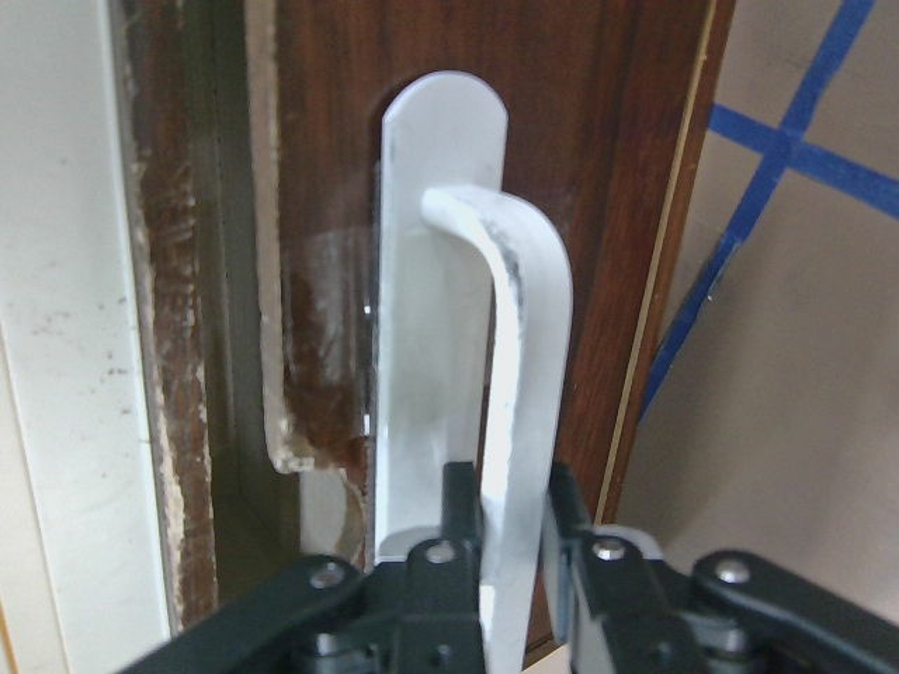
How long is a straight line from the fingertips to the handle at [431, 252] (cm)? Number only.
6.5
